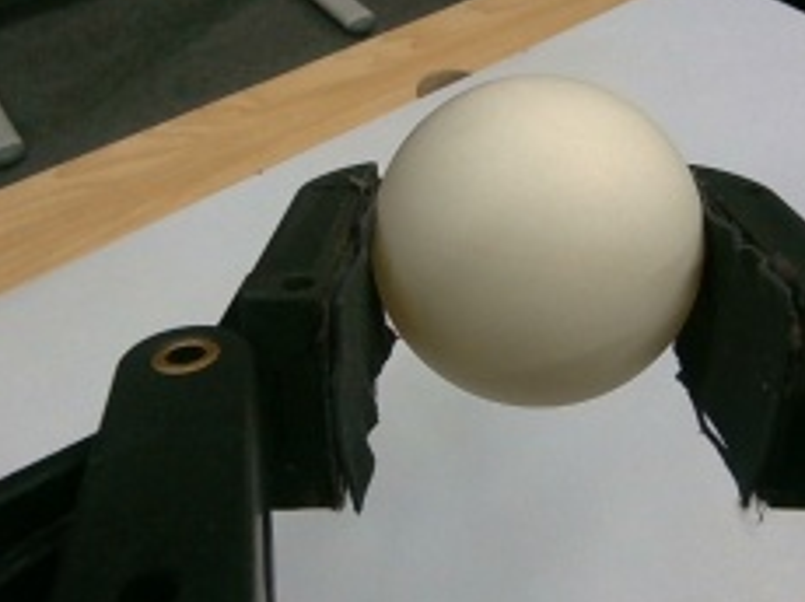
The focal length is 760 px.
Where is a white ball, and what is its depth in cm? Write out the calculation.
Pixel: (537, 246)
Endpoints: (376, 241), (701, 241)
Span in pixels = 701 − 376 = 325 px
True span ≈ 3.9 cm
Distance from the camera = focal length × true span ÷ span in pixels = 760 × 3.9 ÷ 325 = 9.1 cm
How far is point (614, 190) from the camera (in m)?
0.086
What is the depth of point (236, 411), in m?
0.064
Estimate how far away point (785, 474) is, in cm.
7.8
